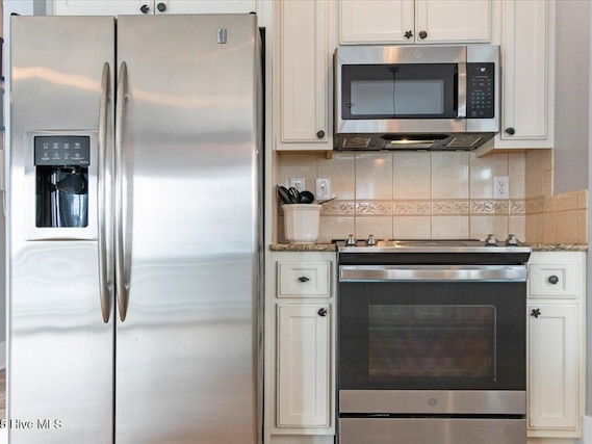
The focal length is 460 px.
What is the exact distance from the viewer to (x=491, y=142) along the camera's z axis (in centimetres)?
216

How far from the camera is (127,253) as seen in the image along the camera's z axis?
1598 mm

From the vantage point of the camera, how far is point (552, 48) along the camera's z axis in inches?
80.9

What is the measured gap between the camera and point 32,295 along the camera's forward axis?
1.62 m

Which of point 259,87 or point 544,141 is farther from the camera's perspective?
point 544,141

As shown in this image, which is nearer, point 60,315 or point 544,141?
point 60,315

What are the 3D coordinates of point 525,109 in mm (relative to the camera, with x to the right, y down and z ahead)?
(1051, -514, 2085)

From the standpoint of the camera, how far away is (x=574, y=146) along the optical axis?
6.31ft

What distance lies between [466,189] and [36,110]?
199 cm

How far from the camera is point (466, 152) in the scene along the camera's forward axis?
2.41 m

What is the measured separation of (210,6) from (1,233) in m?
2.35

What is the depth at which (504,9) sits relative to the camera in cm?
206

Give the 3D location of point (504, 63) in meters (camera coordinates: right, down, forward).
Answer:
(0.95, -0.72, 2.07)

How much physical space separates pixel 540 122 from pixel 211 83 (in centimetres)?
149

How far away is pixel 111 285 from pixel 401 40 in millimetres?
1616

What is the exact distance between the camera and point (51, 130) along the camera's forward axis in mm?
1619

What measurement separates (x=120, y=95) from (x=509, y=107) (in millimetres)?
1663

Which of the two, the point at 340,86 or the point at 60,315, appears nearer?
the point at 60,315

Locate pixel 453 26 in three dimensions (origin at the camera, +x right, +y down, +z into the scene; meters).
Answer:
(0.72, -0.89, 2.08)

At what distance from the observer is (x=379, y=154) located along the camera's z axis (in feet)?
7.96

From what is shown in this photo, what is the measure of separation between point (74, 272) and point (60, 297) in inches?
4.0
